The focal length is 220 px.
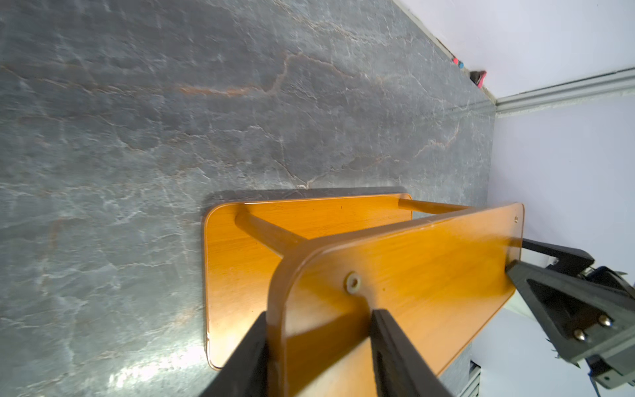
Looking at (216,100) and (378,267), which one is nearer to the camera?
(378,267)

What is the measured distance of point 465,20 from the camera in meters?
0.373

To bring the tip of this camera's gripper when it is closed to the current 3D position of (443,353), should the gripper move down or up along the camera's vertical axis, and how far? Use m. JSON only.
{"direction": "down", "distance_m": 0.041}

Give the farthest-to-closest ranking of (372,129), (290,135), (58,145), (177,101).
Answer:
1. (372,129)
2. (290,135)
3. (177,101)
4. (58,145)

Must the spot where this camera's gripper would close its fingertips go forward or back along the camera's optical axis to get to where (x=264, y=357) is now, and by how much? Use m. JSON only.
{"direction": "back", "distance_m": 0.023}

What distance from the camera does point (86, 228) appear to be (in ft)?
0.468

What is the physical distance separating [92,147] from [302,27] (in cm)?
20.1

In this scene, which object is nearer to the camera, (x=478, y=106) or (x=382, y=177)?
(x=382, y=177)

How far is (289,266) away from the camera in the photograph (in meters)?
0.070

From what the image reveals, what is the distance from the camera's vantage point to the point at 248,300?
20.4 cm

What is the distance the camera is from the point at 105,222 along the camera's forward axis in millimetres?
148

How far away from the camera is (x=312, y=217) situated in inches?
9.41

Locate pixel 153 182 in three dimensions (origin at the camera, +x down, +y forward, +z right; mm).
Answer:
(-9, 161, -121)

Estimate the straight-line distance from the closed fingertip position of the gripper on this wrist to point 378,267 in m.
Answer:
0.034

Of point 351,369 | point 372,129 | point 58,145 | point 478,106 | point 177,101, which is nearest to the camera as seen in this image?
point 351,369

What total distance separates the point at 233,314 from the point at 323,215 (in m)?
0.123

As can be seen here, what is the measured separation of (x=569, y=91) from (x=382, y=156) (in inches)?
22.39

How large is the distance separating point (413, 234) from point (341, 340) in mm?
55

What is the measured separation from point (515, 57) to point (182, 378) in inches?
27.79

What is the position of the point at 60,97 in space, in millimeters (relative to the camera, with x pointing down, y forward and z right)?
(-55, 132, -155)

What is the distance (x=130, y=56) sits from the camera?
0.150 m

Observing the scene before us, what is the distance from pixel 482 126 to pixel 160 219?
649 millimetres

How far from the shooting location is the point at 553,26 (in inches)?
14.57

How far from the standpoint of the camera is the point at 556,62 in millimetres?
455

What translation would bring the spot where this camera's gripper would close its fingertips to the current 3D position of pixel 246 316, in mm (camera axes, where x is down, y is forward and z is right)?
(53, 108, -67)

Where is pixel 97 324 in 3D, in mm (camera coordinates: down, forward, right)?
(81, 149, -149)

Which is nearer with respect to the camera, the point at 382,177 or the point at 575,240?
the point at 382,177
